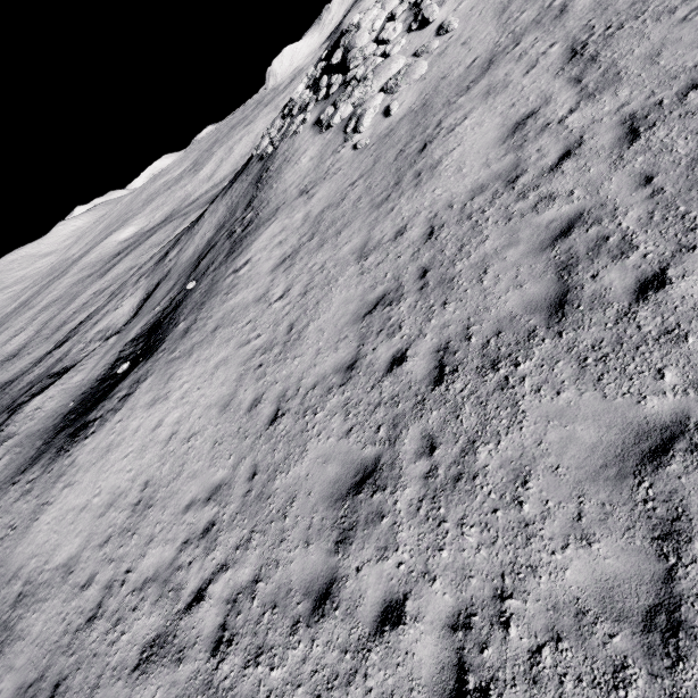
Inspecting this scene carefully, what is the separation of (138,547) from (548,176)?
12.4 m

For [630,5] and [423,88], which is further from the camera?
[423,88]

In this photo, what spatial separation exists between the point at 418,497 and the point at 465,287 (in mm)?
4153

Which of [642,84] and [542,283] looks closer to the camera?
[542,283]

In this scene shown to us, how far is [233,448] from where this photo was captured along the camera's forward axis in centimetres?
885

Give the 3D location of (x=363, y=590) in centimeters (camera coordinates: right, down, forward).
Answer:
(20, 348, 527)

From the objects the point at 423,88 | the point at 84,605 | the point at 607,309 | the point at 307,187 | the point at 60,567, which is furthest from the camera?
the point at 307,187

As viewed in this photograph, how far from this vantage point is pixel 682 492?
3.93 meters

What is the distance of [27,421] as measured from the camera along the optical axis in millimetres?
20397

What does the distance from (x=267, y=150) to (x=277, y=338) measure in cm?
1757

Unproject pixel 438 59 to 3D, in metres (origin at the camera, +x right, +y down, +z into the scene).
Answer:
(3.35, -10.91, 13.66)

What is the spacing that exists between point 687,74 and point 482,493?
876cm

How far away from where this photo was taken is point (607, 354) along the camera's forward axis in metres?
5.11

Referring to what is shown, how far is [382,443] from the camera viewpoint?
6.46 m

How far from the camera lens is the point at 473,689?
13.2 ft

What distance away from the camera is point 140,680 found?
6.53 metres

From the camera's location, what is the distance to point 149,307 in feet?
75.4

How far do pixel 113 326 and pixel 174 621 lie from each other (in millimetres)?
27028

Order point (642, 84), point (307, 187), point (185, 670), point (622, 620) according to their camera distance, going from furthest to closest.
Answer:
point (307, 187)
point (642, 84)
point (185, 670)
point (622, 620)

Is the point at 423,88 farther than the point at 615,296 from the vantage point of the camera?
Yes

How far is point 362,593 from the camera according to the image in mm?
5253

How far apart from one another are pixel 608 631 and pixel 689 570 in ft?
3.26

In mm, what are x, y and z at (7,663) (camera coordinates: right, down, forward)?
(-8162, 7500, 8660)
